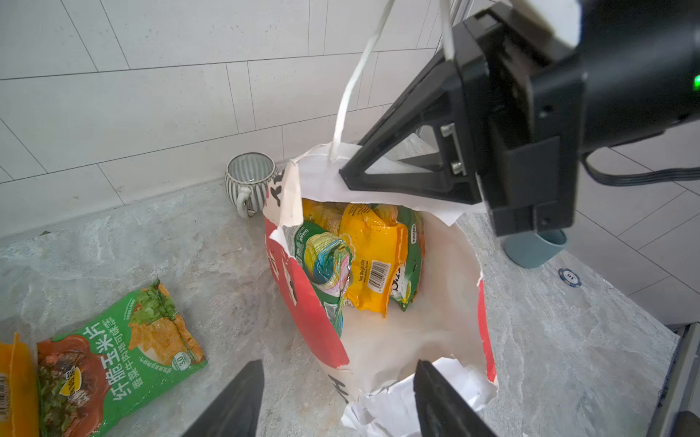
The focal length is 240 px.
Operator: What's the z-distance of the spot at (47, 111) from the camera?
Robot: I'd say 0.339 meters.
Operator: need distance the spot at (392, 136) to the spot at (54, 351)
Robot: My estimate is 0.415 meters.
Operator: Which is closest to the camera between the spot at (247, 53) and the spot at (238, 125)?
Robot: The spot at (247, 53), it seems.
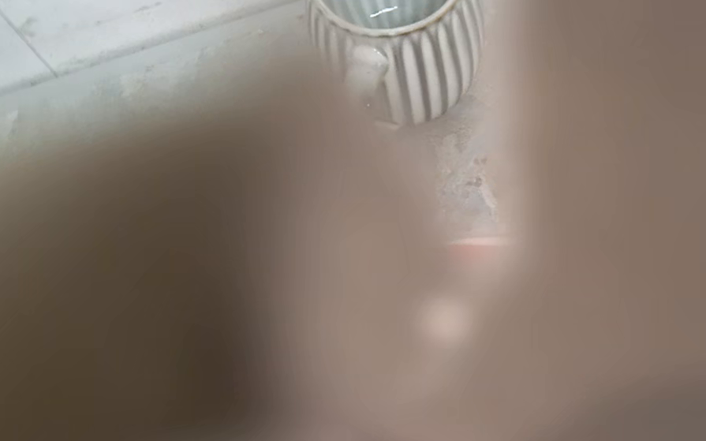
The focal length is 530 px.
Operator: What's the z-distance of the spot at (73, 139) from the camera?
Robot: I'd say 0.394 meters.
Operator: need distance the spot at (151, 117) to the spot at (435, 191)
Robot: My estimate is 0.189 meters.
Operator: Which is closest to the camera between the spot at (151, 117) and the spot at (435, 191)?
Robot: The spot at (435, 191), it seems.
